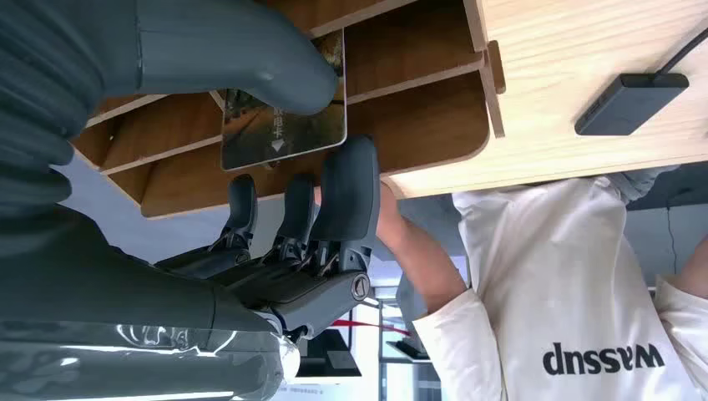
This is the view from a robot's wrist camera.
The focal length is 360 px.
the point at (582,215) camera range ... 542 millimeters.
